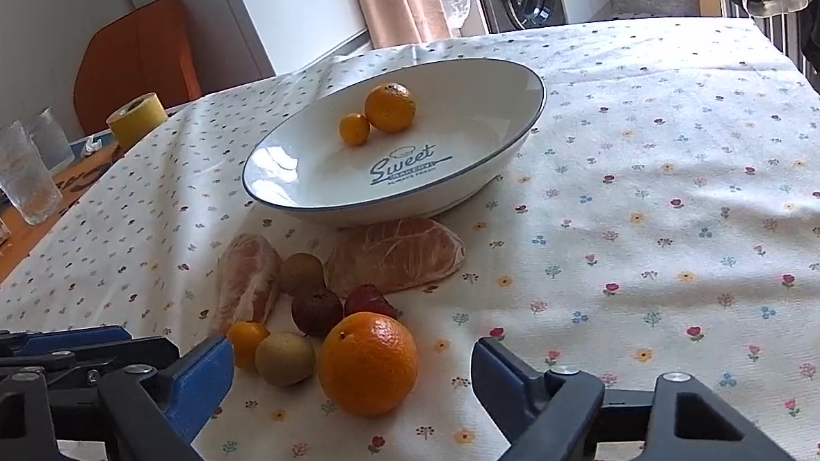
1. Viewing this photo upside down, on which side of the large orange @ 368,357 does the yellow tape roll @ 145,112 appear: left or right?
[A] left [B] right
B
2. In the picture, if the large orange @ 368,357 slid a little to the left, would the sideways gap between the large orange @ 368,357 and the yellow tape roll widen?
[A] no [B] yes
A
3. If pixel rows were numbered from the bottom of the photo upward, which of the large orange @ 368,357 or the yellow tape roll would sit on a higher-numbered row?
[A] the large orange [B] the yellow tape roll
B
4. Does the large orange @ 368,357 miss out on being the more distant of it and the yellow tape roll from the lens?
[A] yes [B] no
A
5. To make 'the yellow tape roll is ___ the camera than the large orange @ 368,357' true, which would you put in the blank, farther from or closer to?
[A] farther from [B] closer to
A
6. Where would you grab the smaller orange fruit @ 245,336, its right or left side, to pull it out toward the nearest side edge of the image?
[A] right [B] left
B
